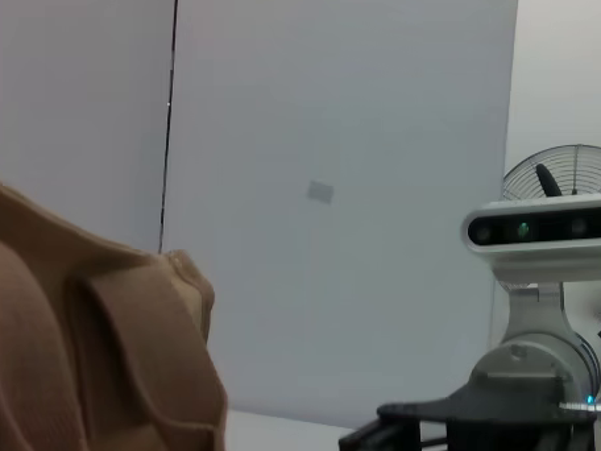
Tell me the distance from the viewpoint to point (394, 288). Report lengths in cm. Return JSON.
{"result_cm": 89.1}
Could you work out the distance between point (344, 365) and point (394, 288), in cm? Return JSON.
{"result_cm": 10.7}
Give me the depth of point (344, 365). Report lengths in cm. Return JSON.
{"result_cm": 90.9}
